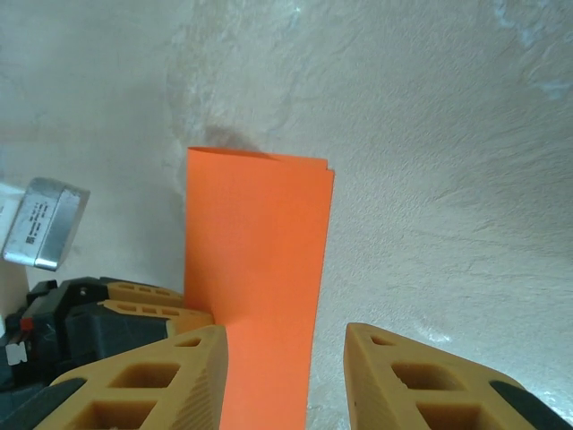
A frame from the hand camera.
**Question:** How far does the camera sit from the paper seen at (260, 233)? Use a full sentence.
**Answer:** The distance from the camera to the paper seen at (260, 233) is 192 mm.

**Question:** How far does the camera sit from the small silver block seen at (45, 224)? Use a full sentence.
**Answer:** The distance from the camera to the small silver block seen at (45, 224) is 171 mm.

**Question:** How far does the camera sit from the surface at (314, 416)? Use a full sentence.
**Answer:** The distance from the camera to the surface at (314, 416) is 187 mm.

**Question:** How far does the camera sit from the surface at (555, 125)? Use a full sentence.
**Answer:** The distance from the camera to the surface at (555, 125) is 107 mm.

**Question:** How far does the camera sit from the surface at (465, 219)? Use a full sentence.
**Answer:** The distance from the camera to the surface at (465, 219) is 127 mm.

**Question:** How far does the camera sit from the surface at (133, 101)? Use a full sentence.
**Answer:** The distance from the camera to the surface at (133, 101) is 266 mm.

